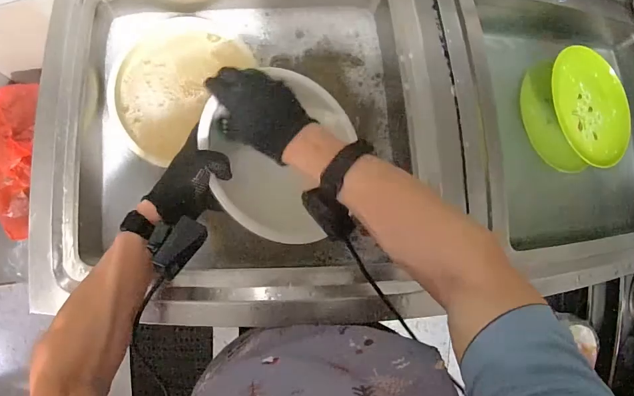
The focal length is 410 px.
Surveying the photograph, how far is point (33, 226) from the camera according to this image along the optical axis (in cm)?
45.9

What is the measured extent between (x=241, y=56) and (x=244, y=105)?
0.18 meters

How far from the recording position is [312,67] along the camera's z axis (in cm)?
64.4

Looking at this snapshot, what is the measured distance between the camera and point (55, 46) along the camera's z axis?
19.25 inches

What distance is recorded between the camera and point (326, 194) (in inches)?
17.90

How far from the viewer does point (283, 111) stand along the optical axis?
0.51 metres

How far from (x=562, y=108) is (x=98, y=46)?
31.21 inches

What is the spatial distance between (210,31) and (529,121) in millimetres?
593

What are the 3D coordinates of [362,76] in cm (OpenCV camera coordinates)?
(7.9, -19.7, 65.0)

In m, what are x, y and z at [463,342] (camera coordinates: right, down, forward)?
(0.117, 0.111, 0.292)

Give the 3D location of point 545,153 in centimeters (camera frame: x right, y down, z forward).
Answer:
(43.1, -7.3, 67.7)

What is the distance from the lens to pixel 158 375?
1.33 m

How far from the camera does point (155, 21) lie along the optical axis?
0.62 meters

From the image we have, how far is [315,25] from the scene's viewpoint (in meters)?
0.64

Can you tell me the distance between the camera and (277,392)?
29.6 centimetres
